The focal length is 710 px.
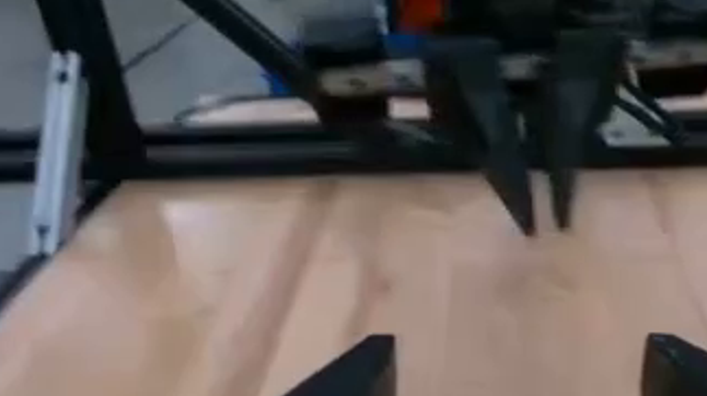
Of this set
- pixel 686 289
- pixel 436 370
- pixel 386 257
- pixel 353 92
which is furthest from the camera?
pixel 386 257

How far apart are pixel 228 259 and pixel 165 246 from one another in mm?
54

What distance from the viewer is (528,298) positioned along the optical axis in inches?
15.86

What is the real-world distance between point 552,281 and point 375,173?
20.0 cm

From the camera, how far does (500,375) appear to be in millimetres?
350

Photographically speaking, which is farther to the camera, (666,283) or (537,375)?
(666,283)

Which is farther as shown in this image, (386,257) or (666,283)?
(386,257)

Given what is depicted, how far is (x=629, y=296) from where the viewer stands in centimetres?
39.2

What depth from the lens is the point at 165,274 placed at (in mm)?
479

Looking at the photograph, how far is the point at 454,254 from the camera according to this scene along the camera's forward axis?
0.456 meters

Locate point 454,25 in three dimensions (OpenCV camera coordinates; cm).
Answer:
(4.2, -7.1, 29.4)

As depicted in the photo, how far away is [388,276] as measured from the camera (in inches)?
17.43

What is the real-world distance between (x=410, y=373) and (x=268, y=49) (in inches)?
11.36

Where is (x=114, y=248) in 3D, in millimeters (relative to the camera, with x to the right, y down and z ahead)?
(-163, 36, 517)

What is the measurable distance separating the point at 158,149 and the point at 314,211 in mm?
170

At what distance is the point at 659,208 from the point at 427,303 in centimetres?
18.8

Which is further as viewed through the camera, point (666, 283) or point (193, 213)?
point (193, 213)

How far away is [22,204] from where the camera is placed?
66.9 cm

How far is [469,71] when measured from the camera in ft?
0.885

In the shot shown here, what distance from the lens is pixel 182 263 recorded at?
1.599 ft

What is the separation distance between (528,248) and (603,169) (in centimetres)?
12.8

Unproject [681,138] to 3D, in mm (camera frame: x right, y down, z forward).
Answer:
(251, -46, 520)

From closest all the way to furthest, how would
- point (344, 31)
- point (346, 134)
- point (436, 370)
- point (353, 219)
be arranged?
point (344, 31), point (436, 370), point (353, 219), point (346, 134)
